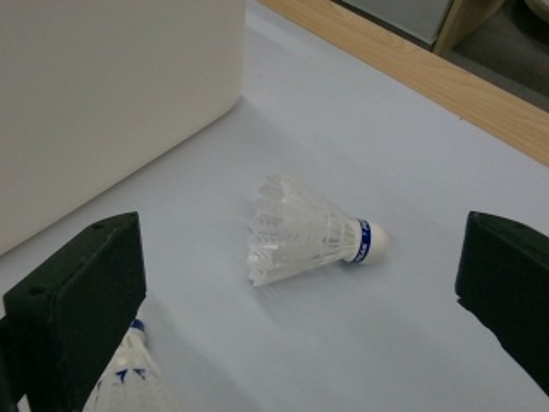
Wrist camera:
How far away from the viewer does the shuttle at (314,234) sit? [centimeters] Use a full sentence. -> The shuttle at (314,234) appears at a camera distance of 21.2 cm.
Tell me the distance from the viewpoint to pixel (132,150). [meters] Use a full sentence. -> From where the picture was taken, pixel (132,150) is about 0.237 m away.
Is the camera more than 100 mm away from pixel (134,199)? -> Yes
